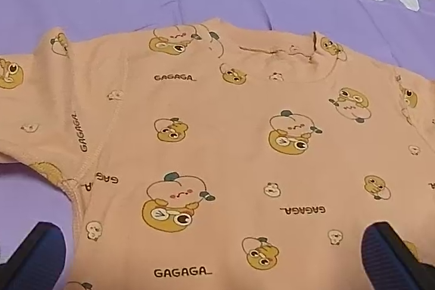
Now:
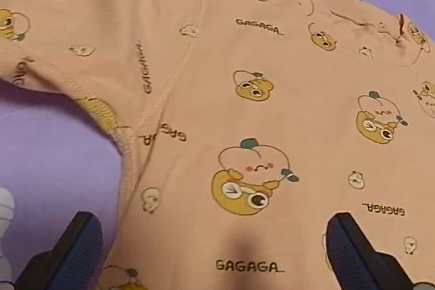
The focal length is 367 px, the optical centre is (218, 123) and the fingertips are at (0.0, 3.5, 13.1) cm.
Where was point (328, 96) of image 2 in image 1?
[240, 124]
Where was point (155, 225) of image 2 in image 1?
[100, 248]
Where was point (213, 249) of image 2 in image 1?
[150, 262]
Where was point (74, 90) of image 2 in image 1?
[27, 158]
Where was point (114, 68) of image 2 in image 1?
[56, 137]
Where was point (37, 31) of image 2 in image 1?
out of view
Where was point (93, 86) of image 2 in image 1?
[41, 153]
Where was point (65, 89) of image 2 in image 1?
[21, 158]
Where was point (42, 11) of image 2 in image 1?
out of view
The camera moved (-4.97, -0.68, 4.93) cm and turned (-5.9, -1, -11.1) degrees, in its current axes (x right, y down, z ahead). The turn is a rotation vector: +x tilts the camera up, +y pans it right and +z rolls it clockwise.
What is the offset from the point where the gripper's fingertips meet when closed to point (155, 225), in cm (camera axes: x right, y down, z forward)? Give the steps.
In image 1: (100, 248)
Lens distortion: too large to triangulate
Estimated depth ~ 16.4 cm
Right of the camera ~ -3.0 cm
Down from the camera ~ 4.7 cm
From the fingertips = (right, down, depth) - fingertips = (-3.0, 4.7, 16.4) - (0.0, 3.5, 13.1) = (-3.0, 1.2, 3.3) cm
Between the fingers? no
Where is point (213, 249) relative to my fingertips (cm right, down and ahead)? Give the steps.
In image 1: (150, 262)
Lens distortion: too large to triangulate
Estimated depth ~ 16.9 cm
Right of the camera ~ -0.3 cm
Down from the camera ~ 6.1 cm
From the fingertips = (right, down, depth) - fingertips = (-0.3, 6.1, 16.9) - (0.0, 3.5, 13.1) = (-0.3, 2.6, 3.8) cm
Between the fingers? no
